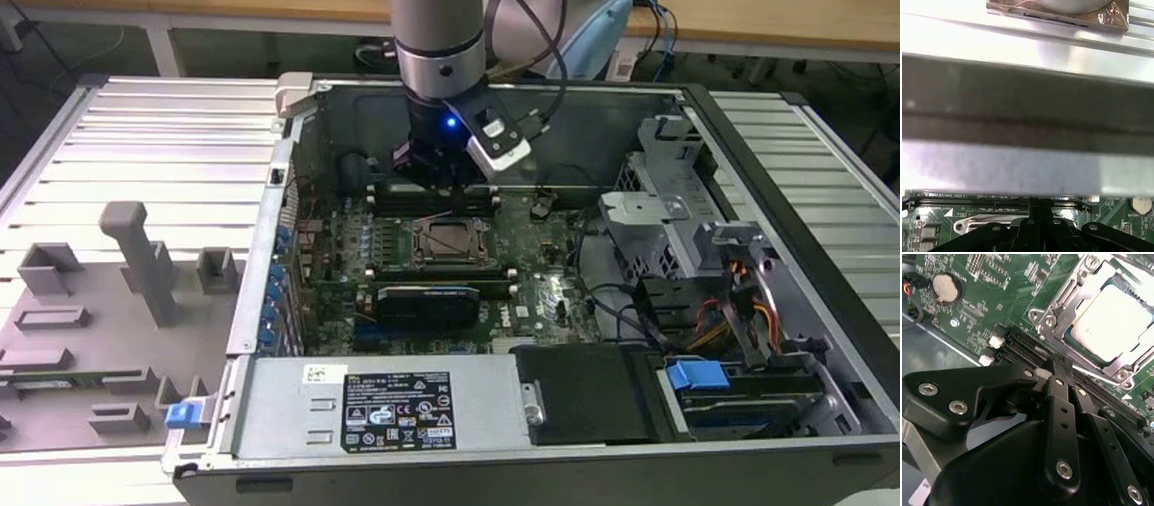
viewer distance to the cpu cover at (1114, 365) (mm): 152
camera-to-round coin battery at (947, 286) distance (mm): 158
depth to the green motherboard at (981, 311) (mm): 168
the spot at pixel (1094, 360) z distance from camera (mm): 159
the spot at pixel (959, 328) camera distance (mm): 181
